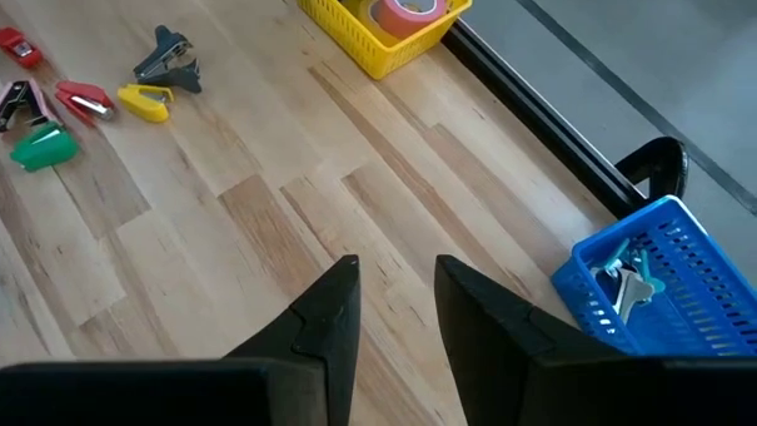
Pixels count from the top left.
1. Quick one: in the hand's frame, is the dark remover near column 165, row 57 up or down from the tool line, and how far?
It's 5.0 cm up.
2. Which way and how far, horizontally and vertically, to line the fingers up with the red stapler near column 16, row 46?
29.9 cm left and 5.9 cm up to line up with the red stapler near column 16, row 46.
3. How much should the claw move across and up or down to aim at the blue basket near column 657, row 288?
Needs 21.8 cm right and 11.8 cm down to point at the blue basket near column 657, row 288.
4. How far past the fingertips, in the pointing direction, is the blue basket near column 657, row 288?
17.3 cm ahead.
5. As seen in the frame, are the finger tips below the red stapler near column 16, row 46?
Yes.
